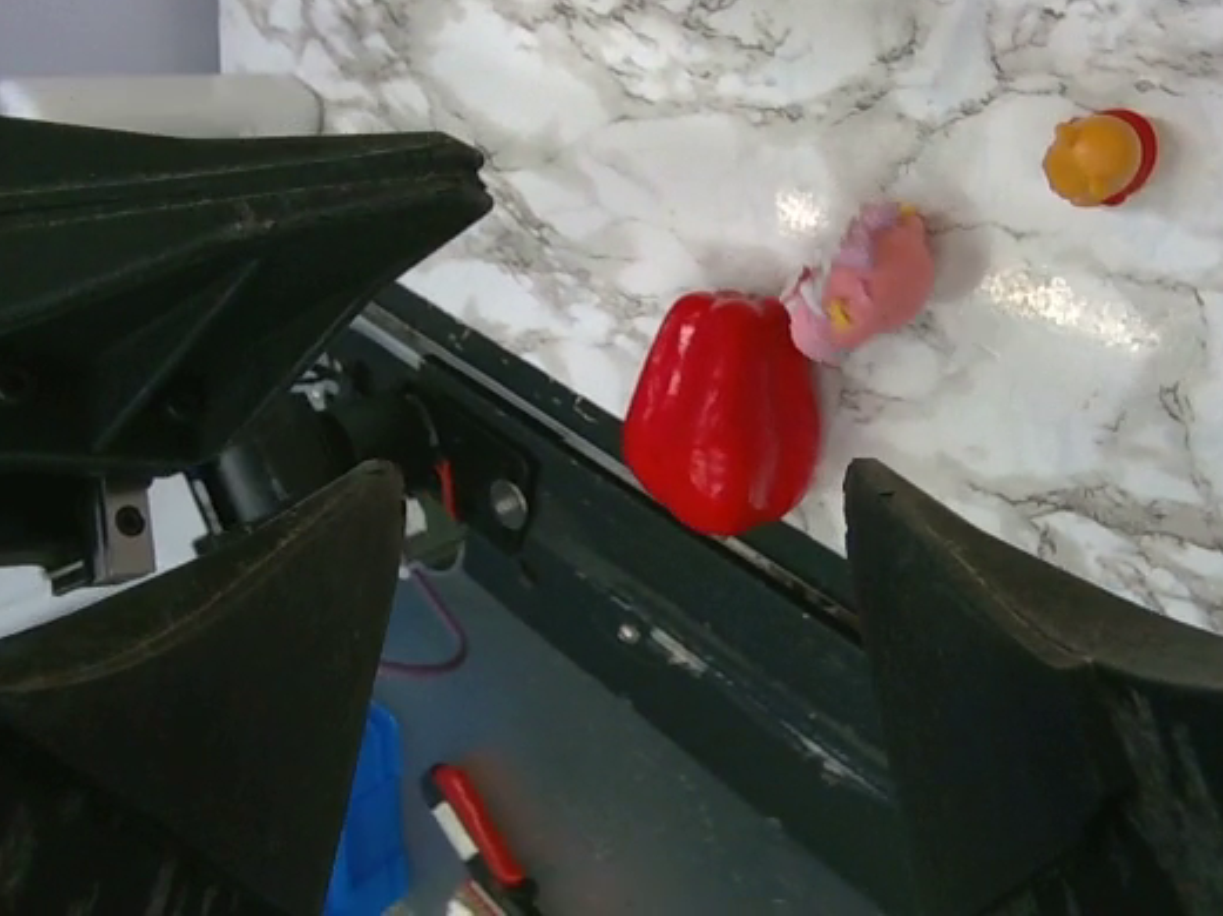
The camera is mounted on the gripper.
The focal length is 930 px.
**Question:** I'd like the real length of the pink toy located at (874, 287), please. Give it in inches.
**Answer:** 2.5 inches

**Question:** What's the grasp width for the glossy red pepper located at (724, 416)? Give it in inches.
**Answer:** 3.0 inches

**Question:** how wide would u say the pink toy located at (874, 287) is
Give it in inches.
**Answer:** 1.3 inches

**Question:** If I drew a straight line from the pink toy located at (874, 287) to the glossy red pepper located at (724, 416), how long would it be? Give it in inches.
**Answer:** 3.0 inches

